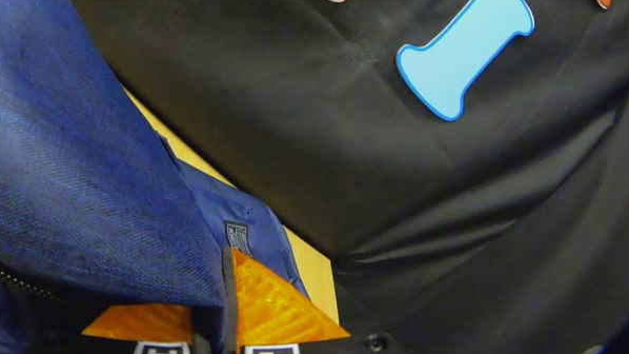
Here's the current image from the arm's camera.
Say the depth of the spot at (461, 117). [mm]
Close to 541 millimeters.
Say the depth of the spot at (325, 336). [mm]
Close to 96 millimeters.
Say the depth of the spot at (486, 24). [mm]
Close to 460 millimeters.
Say the depth of the spot at (400, 77). [mm]
Close to 492 millimeters.
Say the depth of the spot at (228, 4). [mm]
Close to 396 millimeters.
Say the depth of the spot at (481, 202). [mm]
Close to 627 millimeters.
Quick one: depth of the spot at (419, 39)? [mm]
It's 462 millimeters away.
